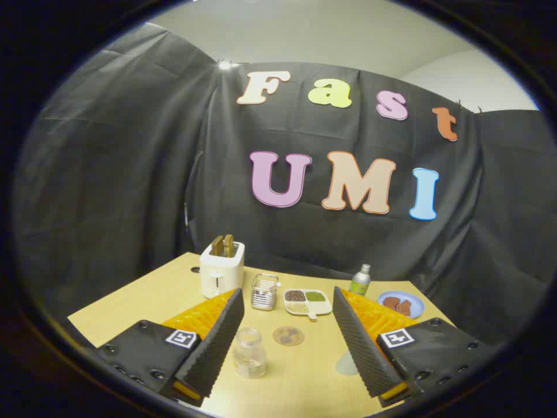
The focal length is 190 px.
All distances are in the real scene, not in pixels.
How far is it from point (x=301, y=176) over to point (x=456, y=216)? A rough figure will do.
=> Around 36 in
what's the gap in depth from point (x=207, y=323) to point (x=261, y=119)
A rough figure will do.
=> Around 34 in
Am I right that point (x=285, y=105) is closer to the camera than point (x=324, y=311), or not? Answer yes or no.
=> No
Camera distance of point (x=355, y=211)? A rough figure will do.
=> Around 34 in
